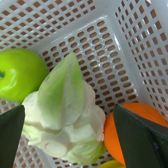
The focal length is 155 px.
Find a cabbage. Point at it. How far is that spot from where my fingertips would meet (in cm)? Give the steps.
Where the fingertips would meet: pixel (68, 108), depth ≈ 14.9 cm
Cabbage: pixel (59, 83), depth ≈ 15.8 cm
Ahead = object depth - fingertip depth = 15.8 - 14.9 = 0.9 cm
Right of the fingertips ≈ -0.9 cm
Down from the fingertips ≈ -2.4 cm
Distance = √(ahead² + right² + down²) = √(0.9² + (-0.9)² + (-2.4)²) = 2.7 cm
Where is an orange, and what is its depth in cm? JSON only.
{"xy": [113, 139], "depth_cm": 17.8}
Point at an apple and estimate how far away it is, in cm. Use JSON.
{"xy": [16, 73], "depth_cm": 18.6}
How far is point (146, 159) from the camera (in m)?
0.086
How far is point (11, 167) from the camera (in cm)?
11.6
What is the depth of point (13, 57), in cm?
19.1
